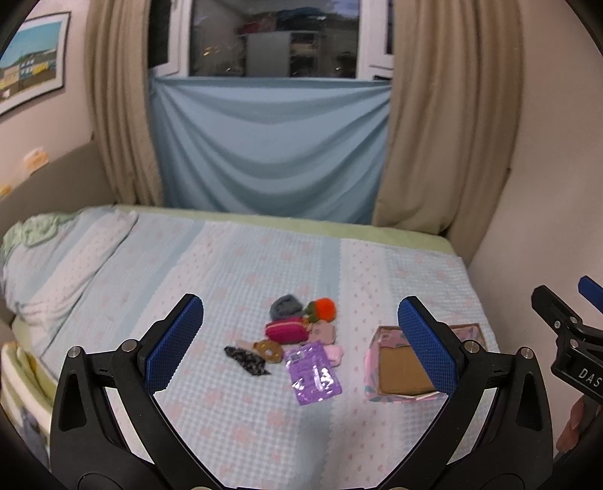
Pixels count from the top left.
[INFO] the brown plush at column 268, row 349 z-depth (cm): 53.6
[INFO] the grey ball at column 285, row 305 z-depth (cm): 62.6
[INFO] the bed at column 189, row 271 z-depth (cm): 80.0
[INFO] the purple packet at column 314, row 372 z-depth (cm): 49.0
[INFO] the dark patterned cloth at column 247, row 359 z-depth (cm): 52.4
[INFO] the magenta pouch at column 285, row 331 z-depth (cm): 55.2
